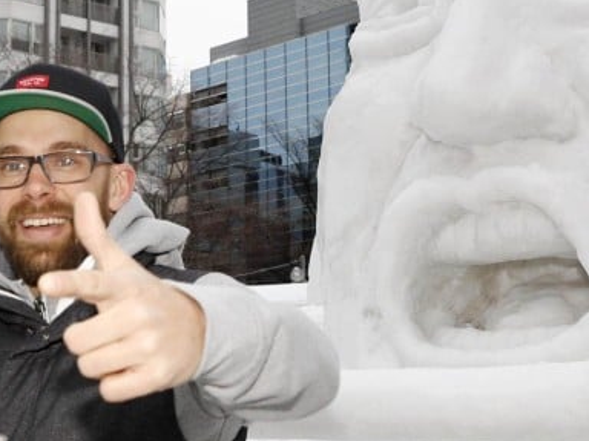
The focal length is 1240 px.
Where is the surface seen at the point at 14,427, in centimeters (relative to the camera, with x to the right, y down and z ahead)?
(-39, 29, 172)

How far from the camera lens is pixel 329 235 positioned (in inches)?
113

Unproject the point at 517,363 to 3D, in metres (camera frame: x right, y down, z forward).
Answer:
(0.42, 0.27, 2.35)

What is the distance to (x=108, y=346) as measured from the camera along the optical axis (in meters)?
1.30

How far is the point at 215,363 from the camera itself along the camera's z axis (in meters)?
1.38

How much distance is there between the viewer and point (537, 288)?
2642mm

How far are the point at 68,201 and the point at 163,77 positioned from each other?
695 inches

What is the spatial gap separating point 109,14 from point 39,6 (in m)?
1.99

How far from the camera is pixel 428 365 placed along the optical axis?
2486 mm

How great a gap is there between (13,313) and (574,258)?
1221 millimetres

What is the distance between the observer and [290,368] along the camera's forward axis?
1464 mm

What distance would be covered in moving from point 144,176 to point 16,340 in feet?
48.1

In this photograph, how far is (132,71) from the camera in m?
20.4

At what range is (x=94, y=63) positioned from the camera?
24.2 m

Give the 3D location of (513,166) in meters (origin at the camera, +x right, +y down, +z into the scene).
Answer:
(0.42, -0.11, 2.39)

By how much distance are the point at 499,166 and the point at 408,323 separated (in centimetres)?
39

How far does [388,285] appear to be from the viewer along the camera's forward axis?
2.57m

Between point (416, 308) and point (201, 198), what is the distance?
1656 centimetres
